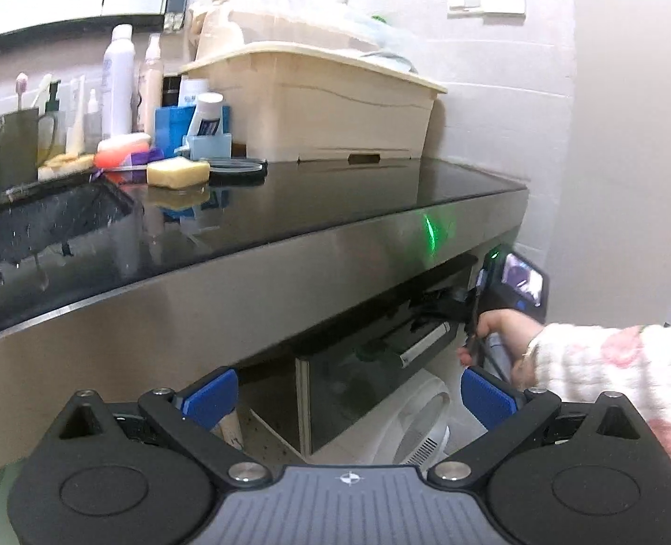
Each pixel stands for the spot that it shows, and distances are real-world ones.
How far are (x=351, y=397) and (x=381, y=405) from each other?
168 millimetres

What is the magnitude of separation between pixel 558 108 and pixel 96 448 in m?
0.695

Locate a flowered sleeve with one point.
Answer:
(632,373)

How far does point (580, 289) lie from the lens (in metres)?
0.532

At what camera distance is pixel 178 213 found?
22.1cm

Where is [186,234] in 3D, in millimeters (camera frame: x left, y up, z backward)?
(85, 22, -187)

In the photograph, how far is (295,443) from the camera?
452 millimetres

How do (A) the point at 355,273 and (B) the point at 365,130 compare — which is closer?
(A) the point at 355,273

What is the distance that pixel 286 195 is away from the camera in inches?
11.04

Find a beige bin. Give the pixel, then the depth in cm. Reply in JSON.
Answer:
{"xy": [313, 101], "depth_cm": 42.4}

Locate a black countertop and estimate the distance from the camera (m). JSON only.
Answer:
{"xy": [351, 194], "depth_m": 0.303}

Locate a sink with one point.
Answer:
[45, 227]

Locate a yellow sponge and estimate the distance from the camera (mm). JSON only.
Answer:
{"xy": [177, 172], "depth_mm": 277}

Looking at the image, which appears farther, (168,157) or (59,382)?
(168,157)

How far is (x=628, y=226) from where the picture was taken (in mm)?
437

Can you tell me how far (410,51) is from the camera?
0.647m

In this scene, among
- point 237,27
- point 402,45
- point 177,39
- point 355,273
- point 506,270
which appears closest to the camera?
point 355,273

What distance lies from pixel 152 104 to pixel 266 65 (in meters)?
0.248

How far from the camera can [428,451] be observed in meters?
0.737

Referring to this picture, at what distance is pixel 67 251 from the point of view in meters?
0.156

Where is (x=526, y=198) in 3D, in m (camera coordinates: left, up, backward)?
(-0.345, 0.138, -0.559)

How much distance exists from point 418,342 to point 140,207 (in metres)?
0.429
